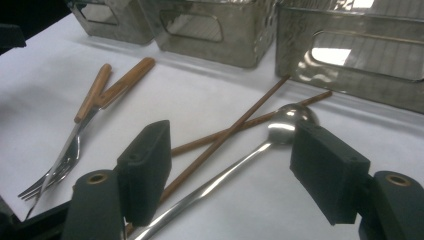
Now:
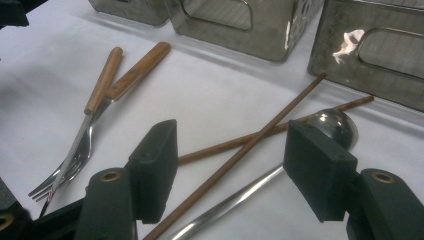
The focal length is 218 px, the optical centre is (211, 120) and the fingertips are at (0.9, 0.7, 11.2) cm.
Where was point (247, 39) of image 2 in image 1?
[221, 50]
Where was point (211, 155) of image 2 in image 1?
[189, 150]
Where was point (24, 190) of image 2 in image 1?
[14, 194]
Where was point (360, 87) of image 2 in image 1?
[320, 84]
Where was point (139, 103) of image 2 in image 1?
[125, 110]
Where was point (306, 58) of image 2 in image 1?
[273, 63]
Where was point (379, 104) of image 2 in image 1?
[337, 98]
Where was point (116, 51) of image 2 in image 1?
[105, 67]
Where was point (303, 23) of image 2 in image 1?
[269, 34]
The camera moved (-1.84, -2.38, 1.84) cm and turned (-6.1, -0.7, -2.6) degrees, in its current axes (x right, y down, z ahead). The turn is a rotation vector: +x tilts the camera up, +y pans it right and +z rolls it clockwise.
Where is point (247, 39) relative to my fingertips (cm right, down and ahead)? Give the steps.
Same point in image 1: (221, 50)
Lens distortion: small
With the camera's turn undone = (221, 50) rotated by (6.1, 0.7, 2.6) degrees = (228, 24)
Shift in x = 228 − 247 = -19 px
Pixels from centre = 228 − 211 = 17 px
Depth = (focal length × move right − pixels from centre × move ahead) ÷ shift = (218 × (-1.84) − 17 × 1.84) ÷ (-19) = (-401.12 − 31.28) ÷ (-19) = -432.4 ÷ (-19) = 22.8 cm
Right of the camera = (x − centre x) × depth ÷ focal length = (247 − 211) × 22.8 ÷ 218 = 3.8 cm
Down from the camera = (y − centre y) × depth ÷ focal length = (39 − 120) × 22.8 ÷ 218 = -8.5 cm
Offset = (right, down, depth) − fingertips = (3.8, -8.5, 22.8) − (0.9, 0.7, 11.2) = (2.9, -9.2, 11.6) cm
Between the fingers? no
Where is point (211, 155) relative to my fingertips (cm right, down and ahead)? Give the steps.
Same point in image 1: (189, 150)
Lens distortion: small
With the camera's turn undone = (189, 150) rotated by (6.1, 0.7, 2.6) degrees = (191, 126)
Shift in y = 126 − 155 = -29 px
Pixels from centre = 126 − 120 = 6 px
Depth = (focal length × move down − pixels from centre × move ahead) ÷ shift = (218 × (-2.38) − 6 × 1.84) ÷ (-29) = (-518.84 − 11.04) ÷ (-29) = -529.88 ÷ (-29) = 18.3 cm
Right of the camera = (x − centre x) × depth ÷ focal length = (211 − 211) × 18.3 ÷ 218 = 0.0 cm
Down from the camera = (y − centre y) × depth ÷ focal length = (155 − 120) × 18.3 ÷ 218 = 2.9 cm
Offset = (right, down, depth) − fingertips = (0.0, 2.9, 18.3) − (0.9, 0.7, 11.2) = (-0.9, 2.2, 7.1) cm
Between the fingers? no
